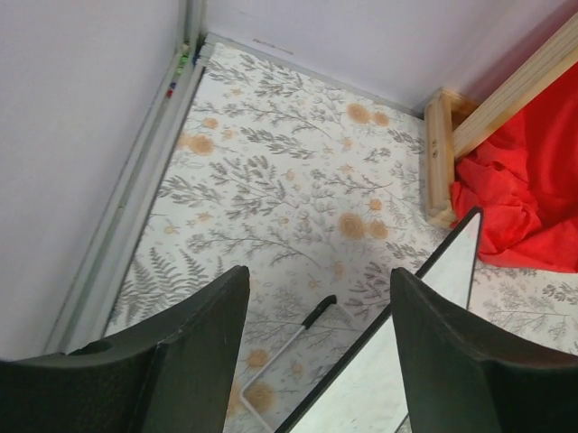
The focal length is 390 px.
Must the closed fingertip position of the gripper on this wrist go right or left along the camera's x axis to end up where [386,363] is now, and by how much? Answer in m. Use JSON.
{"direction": "right", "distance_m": 0.065}

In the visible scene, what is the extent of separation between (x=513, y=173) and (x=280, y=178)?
0.33 m

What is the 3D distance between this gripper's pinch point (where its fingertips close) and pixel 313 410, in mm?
153

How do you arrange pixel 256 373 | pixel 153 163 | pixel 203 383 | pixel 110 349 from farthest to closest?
1. pixel 153 163
2. pixel 256 373
3. pixel 203 383
4. pixel 110 349

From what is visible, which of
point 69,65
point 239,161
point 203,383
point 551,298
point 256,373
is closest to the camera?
point 203,383

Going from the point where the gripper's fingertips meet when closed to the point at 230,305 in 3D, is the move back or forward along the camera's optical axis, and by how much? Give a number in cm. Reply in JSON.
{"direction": "back", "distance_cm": 2.8}

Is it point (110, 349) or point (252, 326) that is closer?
point (110, 349)

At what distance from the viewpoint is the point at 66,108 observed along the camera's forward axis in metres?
0.31

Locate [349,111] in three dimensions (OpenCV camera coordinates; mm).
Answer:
(98, -167, 611)

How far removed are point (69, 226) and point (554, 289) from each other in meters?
0.67

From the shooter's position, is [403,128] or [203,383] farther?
[403,128]

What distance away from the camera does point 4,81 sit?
22.8 centimetres

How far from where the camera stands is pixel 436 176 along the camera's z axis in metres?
0.56

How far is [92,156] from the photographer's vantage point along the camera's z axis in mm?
381

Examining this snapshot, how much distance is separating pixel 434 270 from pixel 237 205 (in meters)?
0.26

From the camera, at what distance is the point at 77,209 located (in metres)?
0.38

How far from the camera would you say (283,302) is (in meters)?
0.45

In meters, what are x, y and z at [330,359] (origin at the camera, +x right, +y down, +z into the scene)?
(0.047, 0.162, 0.435)

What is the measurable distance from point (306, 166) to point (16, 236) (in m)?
0.34

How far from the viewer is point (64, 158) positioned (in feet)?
1.08

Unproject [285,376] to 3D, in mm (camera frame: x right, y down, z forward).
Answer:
(-2, 172, 415)

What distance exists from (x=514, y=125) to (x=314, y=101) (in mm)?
297

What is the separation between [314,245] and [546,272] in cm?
39.9

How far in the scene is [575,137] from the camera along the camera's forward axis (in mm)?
499

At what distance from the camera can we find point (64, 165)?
1.093ft

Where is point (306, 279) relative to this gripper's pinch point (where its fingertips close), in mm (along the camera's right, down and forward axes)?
(11, 55, 321)

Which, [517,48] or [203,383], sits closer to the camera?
[203,383]
